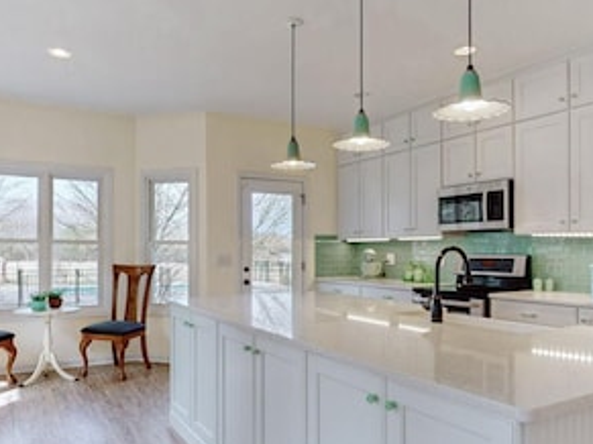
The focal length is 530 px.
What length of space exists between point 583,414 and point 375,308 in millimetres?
1555

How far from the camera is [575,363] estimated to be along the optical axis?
5.18ft

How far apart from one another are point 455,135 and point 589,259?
1509 mm

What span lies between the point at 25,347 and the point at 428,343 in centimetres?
453

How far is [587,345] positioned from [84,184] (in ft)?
16.1

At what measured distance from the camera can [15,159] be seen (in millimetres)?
5084

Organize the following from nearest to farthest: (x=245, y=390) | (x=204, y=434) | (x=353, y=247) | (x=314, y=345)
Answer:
1. (x=314, y=345)
2. (x=245, y=390)
3. (x=204, y=434)
4. (x=353, y=247)

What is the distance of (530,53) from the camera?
12.6 feet

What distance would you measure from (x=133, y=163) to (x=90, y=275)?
4.13 ft

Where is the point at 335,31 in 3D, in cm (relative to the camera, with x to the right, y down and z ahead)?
(24, -121, 347)

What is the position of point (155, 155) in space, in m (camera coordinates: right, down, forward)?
(-1.48, -0.68, 5.59)

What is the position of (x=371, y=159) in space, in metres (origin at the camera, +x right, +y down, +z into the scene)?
(0.81, -0.66, 5.82)

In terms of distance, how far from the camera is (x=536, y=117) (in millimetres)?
4016

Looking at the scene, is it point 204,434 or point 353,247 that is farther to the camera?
point 353,247

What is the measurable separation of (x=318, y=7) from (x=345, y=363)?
2182 millimetres

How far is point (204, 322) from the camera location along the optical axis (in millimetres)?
3044

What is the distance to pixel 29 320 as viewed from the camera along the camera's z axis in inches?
201

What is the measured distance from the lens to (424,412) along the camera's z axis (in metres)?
1.46

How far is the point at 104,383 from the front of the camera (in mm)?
4641

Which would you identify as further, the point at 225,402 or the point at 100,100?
the point at 100,100

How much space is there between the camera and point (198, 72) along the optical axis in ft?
13.9

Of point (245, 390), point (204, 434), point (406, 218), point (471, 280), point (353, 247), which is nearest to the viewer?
point (245, 390)

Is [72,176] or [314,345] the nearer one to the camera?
[314,345]
